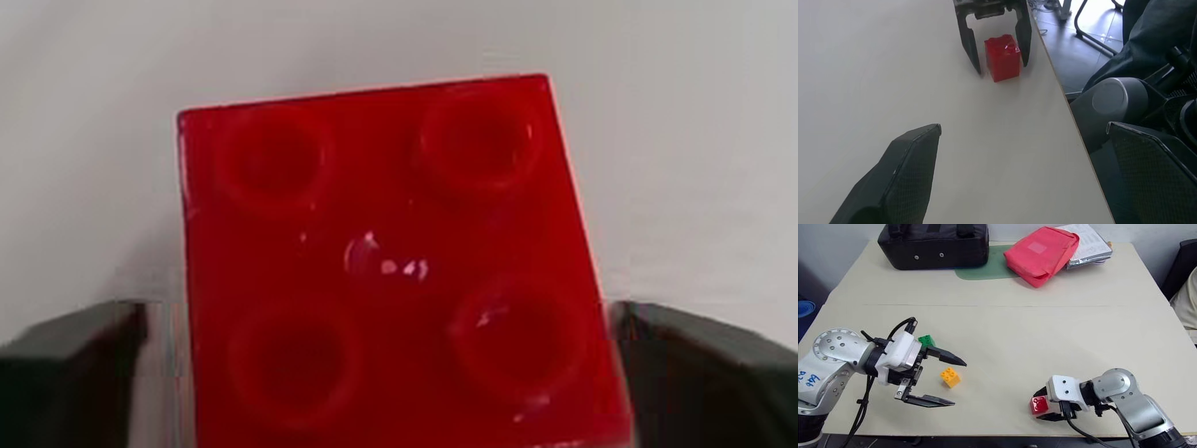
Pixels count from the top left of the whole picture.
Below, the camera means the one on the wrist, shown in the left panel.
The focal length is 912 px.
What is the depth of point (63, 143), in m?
0.115
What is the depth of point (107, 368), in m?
0.090
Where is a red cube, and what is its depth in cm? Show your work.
Location: (394, 288)
Edges: (190, 323), (596, 278)
Size in the image = sqrt((596 - 190)**2 + (323 - 278)**2) = 408 px
True size ~ 3.4 cm
Depth = focal length * true size / size in the image = 912 * 3.4 / 408 = 7.6 cm
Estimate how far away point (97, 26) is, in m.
0.122
